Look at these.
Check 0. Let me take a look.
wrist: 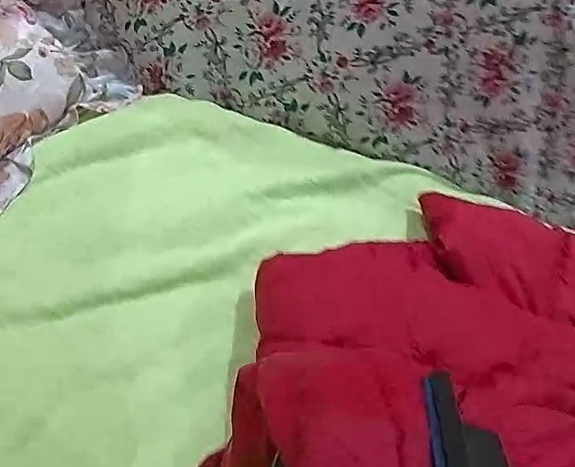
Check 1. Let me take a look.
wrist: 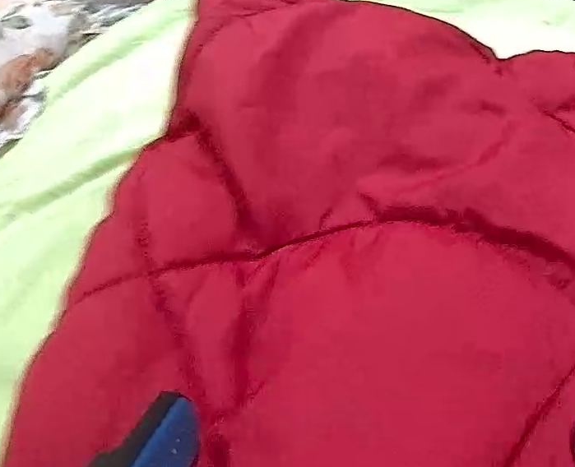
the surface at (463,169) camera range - 15.3 centimetres
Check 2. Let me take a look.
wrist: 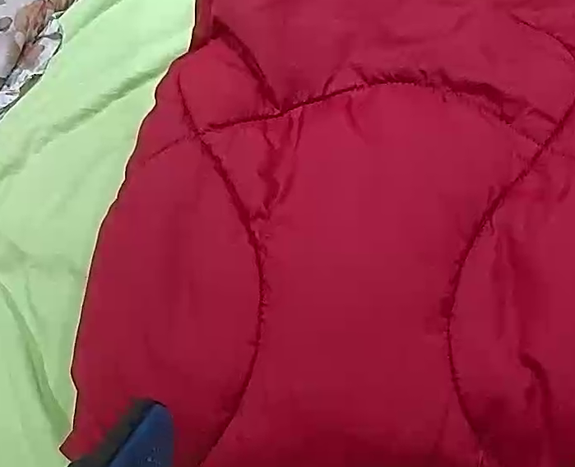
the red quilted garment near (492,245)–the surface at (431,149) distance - 4.3 centimetres
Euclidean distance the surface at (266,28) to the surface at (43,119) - 27.9 centimetres
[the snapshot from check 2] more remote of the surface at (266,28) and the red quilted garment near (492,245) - the surface at (266,28)
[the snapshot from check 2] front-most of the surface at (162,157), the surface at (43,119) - the surface at (162,157)
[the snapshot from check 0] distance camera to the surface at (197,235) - 41.3 centimetres
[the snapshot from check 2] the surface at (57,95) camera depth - 41.8 centimetres
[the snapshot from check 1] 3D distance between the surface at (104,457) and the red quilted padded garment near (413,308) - 8.2 centimetres
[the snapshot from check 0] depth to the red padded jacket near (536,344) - 30.0 centimetres
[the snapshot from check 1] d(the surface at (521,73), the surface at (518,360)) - 15.7 centimetres
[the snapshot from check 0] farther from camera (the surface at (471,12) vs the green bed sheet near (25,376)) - the surface at (471,12)
